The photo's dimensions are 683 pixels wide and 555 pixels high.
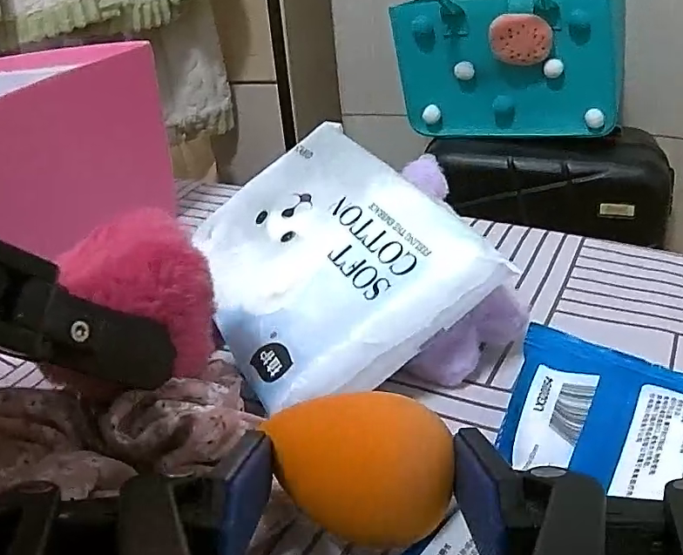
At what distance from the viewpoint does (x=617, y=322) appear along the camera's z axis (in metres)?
0.260

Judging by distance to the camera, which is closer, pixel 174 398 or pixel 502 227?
pixel 174 398

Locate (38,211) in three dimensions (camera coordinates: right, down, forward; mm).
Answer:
(-150, -34, 296)

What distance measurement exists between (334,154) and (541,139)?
0.660 metres

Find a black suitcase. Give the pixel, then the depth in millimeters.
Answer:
(552, 183), 822 millimeters

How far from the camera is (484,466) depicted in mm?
117

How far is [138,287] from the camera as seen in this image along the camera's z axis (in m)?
0.176

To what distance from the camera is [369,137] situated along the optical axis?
1.153 meters

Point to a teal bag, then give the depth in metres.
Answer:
(508, 62), 0.797 metres

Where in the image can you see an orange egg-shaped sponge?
(368, 466)

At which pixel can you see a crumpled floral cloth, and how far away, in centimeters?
(56, 429), 18.0 centimeters

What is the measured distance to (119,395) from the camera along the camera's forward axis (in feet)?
0.584

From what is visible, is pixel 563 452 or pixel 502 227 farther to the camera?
pixel 502 227

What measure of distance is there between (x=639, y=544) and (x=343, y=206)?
190 mm

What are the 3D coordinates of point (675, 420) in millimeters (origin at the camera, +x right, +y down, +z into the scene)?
(101, 42, 174)

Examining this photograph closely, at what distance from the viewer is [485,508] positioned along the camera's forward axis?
110mm

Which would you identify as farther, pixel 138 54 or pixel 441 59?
pixel 441 59

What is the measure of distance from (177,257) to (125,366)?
38 millimetres

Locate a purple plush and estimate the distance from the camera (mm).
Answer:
[456,341], 228 mm

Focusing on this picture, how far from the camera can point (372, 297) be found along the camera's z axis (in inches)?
8.43

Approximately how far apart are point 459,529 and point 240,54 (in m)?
1.304

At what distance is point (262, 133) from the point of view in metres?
1.385
